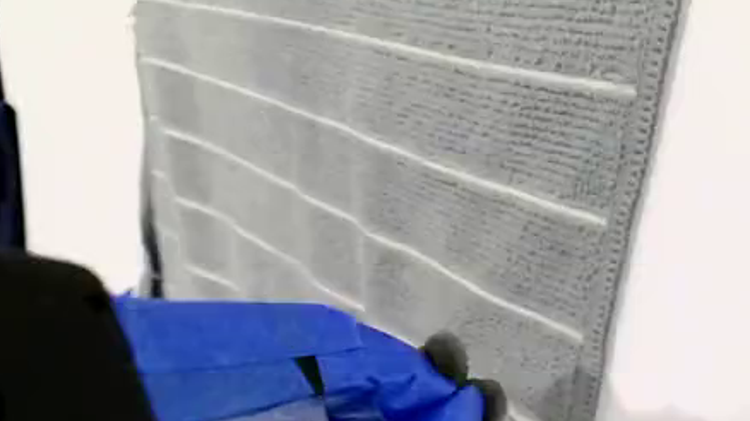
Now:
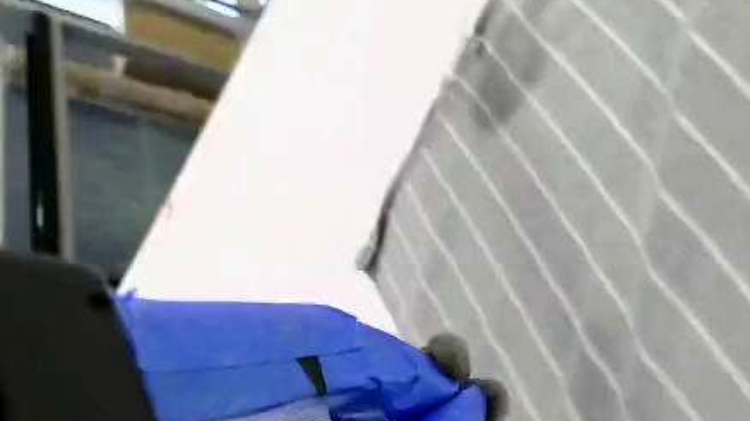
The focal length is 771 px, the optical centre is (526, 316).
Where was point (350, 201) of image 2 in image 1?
out of view
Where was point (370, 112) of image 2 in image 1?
out of view
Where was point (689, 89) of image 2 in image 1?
out of view
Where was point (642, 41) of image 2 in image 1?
out of view
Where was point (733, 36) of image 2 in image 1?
out of view
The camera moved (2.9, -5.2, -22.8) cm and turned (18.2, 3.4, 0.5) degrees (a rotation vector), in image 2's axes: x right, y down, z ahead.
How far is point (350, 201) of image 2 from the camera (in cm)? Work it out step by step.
In image 1: out of view, so can't triangulate
Depth by eye ≈ 45.0 cm
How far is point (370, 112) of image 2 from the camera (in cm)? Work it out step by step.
In image 1: out of view, so can't triangulate
Depth by eye ≈ 43.9 cm
